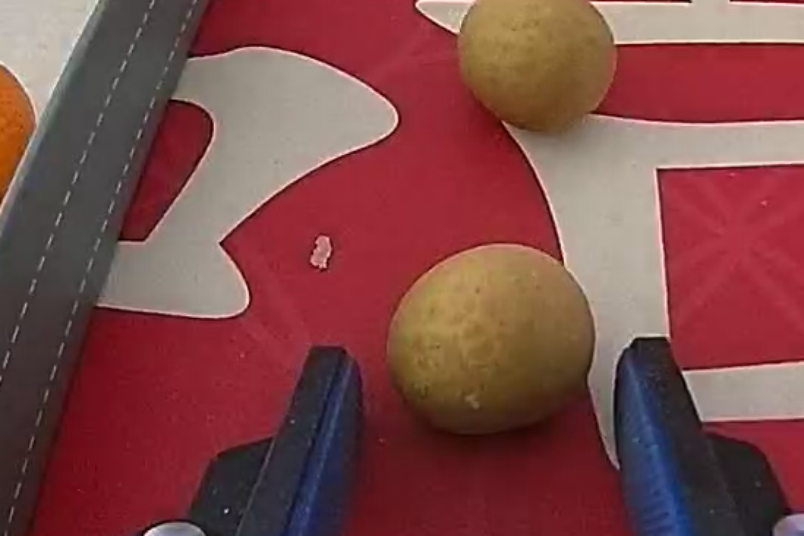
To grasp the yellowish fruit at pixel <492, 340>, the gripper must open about 27 mm.
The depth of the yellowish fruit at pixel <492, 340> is 110 mm.
